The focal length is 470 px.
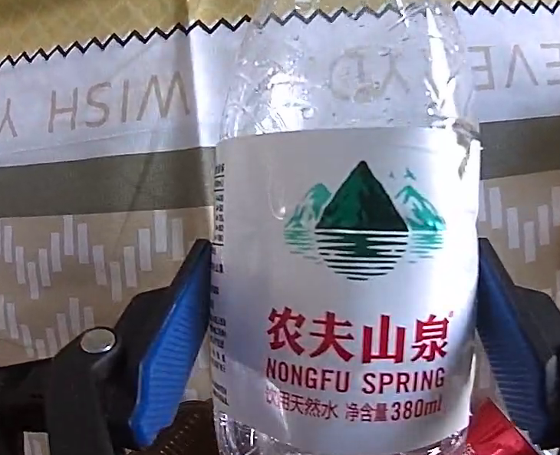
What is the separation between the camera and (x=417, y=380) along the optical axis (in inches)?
3.52

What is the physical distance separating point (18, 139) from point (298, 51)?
0.152m

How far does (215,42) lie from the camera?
177 millimetres

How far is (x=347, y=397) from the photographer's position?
0.295 feet

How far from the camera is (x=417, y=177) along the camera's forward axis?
0.086 meters

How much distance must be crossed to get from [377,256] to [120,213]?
126 millimetres

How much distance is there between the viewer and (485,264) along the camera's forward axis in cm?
10.0

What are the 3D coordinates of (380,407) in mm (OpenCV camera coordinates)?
(19, 37, 89)

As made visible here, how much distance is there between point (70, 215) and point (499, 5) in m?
0.201

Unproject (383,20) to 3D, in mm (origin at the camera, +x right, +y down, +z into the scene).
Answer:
(21, -43, 91)

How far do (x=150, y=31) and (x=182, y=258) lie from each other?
93mm

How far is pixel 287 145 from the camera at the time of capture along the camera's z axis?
0.093 m

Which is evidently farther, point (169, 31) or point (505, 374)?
point (169, 31)

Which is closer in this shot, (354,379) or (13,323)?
(354,379)

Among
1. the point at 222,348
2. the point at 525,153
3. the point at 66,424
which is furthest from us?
the point at 525,153

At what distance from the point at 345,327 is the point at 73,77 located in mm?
161

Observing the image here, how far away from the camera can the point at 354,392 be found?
0.294 feet

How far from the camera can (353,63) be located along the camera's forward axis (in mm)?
90

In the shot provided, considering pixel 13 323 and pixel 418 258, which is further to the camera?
pixel 13 323

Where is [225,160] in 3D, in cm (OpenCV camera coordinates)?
(-1.2, -1.5, 10.6)

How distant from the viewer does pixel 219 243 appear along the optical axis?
0.354 ft

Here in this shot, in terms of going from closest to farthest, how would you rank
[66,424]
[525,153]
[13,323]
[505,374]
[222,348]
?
1. [66,424]
2. [505,374]
3. [222,348]
4. [525,153]
5. [13,323]

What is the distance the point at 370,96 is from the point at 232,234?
41mm
